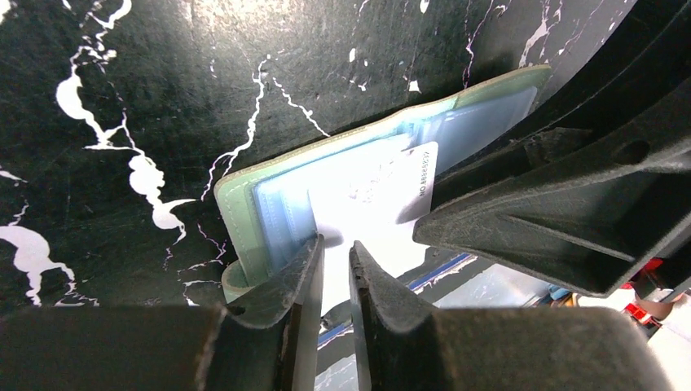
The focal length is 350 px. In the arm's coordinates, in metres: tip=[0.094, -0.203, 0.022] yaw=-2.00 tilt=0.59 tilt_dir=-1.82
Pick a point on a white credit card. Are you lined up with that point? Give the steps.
White credit card: pixel (370, 203)
Spot straight below the gripper: (332, 239)
Offset right in the picture ≈ 0.018 m
Offset up in the picture ≈ 0.013 m
Picture right, in the arm's axes = (cos(yaw), sin(yaw)) = (cos(-2.00), sin(-2.00)) = (-0.416, -0.909)
Picture up, in the arm's axes = (-sin(yaw), cos(yaw)) = (0.909, -0.416)
Move = offset right × picture right + offset up × picture up = 0.018 × (-0.416, -0.909) + 0.013 × (0.909, -0.416) = (0.004, -0.022) m
Goal = tip + move = (0.094, -0.203) + (0.004, -0.022) = (0.098, -0.225) m
Distance to move = √(0.004² + (-0.022)²) = 0.022 m
Lined up (within 0.02 m)? 0.022 ≥ 0.02, so no
